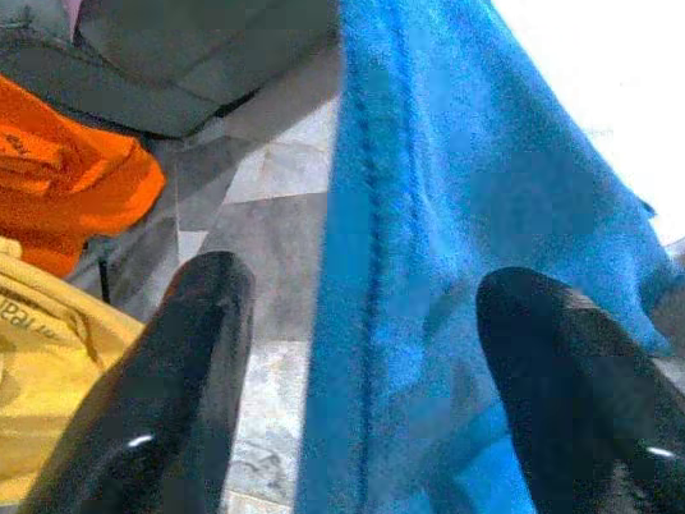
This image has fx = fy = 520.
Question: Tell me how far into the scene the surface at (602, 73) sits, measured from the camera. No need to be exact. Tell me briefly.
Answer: 78 centimeters from the camera.

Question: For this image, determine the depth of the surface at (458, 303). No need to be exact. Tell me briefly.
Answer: The depth is 11 centimeters.

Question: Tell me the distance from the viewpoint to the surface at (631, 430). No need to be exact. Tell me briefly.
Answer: It's 6 centimeters away.

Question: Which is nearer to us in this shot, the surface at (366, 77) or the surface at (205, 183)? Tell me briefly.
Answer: The surface at (366, 77), by the look of it.

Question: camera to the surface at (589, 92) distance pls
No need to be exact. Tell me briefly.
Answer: I'd say 79 centimeters.

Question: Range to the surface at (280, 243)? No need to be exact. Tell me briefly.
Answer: It's roughly 103 centimeters from the lens.

